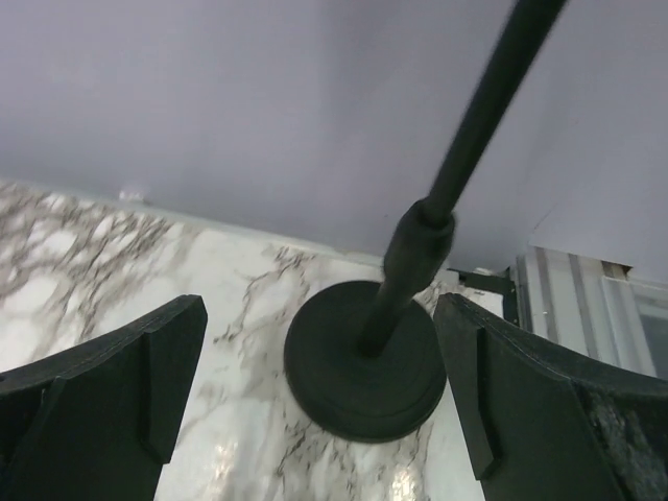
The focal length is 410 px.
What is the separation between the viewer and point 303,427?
9.75 inches

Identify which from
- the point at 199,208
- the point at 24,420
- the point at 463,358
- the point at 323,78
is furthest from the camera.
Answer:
the point at 199,208

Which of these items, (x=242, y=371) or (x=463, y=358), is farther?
(x=242, y=371)

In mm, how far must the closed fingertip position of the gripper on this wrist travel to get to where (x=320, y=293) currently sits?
140

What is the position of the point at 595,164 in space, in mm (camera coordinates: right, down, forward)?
(172, -59, 269)

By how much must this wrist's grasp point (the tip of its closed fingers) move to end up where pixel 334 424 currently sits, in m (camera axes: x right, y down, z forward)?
(0.005, 0.082, 0.094)

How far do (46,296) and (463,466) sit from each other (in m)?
0.294

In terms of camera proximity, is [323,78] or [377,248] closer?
[323,78]

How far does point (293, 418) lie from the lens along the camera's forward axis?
9.85 inches

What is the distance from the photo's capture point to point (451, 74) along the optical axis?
239mm

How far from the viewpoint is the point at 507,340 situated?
9.7 centimetres

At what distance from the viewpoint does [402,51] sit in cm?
23.3

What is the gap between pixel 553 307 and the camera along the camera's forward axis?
0.318 m

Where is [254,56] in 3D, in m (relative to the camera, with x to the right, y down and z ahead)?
(-0.051, -0.121, 0.251)

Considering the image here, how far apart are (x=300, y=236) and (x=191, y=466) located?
0.667 ft

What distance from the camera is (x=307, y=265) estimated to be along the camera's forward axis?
1.034ft

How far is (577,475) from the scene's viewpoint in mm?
67

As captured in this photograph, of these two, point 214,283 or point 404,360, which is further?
point 214,283

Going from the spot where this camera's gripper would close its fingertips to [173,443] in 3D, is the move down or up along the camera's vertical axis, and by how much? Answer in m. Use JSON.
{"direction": "down", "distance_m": 0.037}

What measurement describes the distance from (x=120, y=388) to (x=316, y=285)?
21.6 cm

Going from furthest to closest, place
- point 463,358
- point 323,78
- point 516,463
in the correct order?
point 323,78
point 463,358
point 516,463

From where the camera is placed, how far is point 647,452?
0.054 m

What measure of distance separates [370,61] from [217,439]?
0.240 m

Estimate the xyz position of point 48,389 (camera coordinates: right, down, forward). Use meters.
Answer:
(-0.051, 0.024, 0.071)

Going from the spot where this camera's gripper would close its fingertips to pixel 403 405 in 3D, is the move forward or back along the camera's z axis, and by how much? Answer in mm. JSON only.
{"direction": "forward", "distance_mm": 100}

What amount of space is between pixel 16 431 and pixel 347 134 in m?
0.252

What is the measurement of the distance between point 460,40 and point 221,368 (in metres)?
0.242
